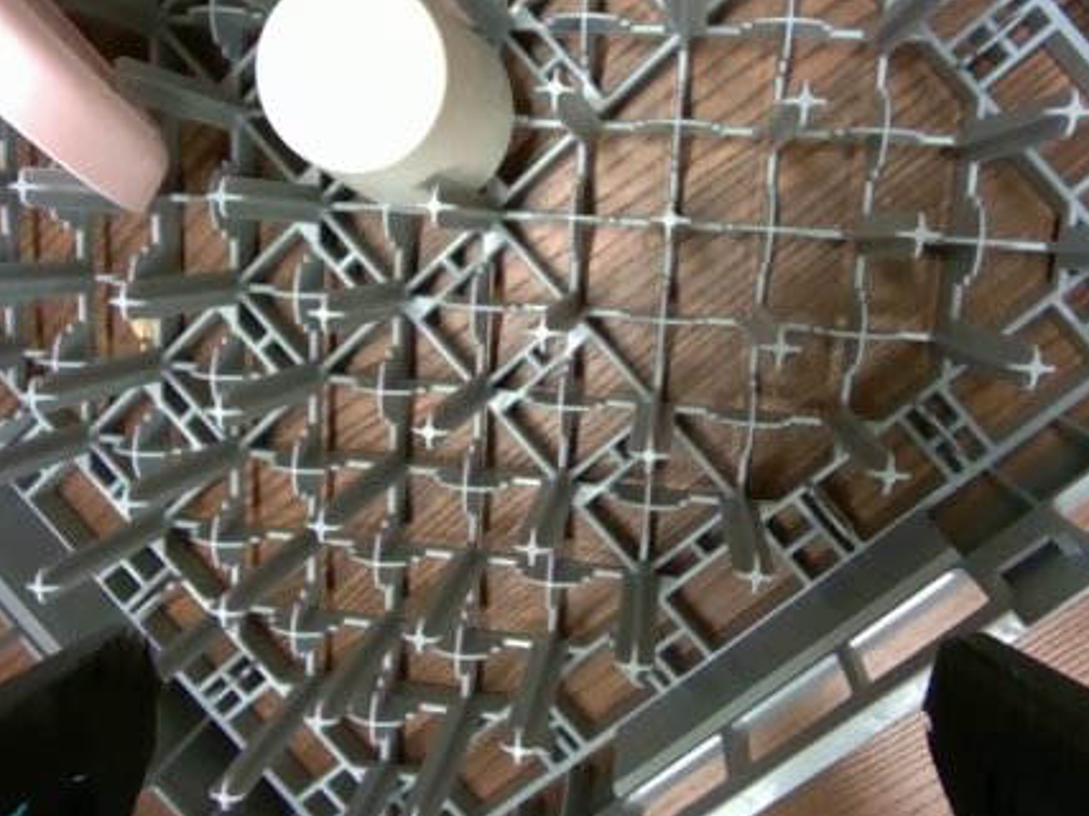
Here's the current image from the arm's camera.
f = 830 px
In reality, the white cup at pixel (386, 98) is 2.2 in wide.
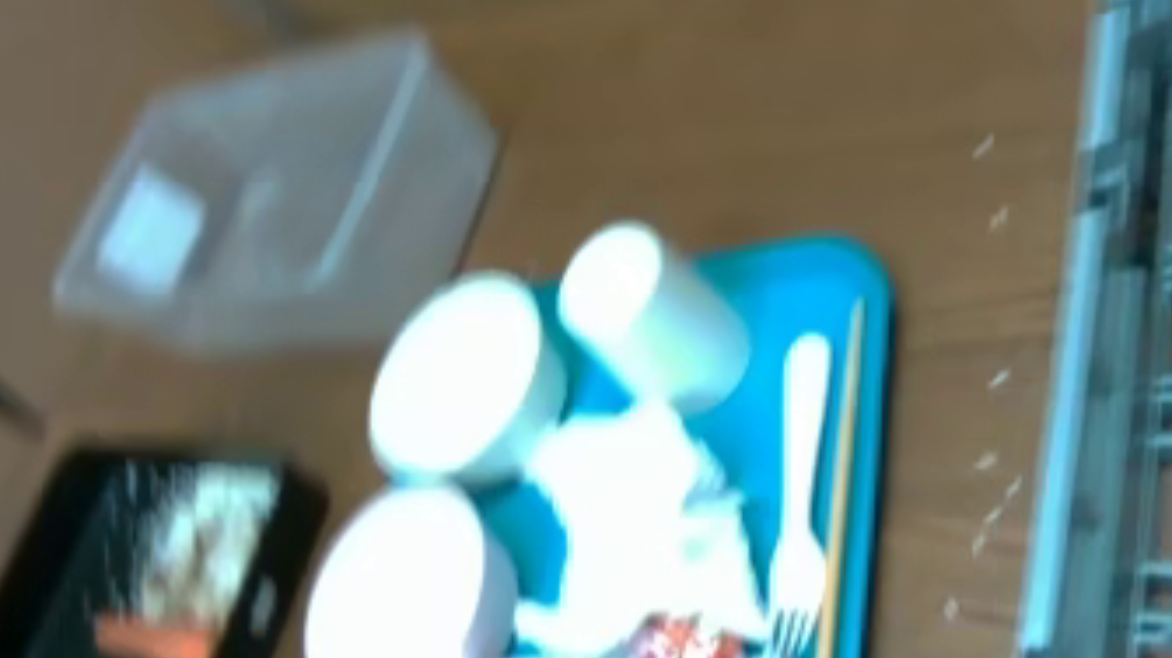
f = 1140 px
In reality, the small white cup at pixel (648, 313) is 2.5 in wide.
